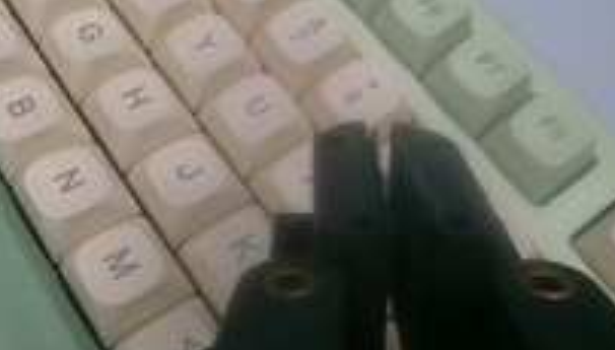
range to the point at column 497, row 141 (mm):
135
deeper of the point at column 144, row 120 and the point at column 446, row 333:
point at column 144, row 120
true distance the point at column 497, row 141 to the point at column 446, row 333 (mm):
67
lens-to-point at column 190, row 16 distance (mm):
143
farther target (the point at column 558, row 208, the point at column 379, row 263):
point at column 558, row 208
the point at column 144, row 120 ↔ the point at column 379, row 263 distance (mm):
67
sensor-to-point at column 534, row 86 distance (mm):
139
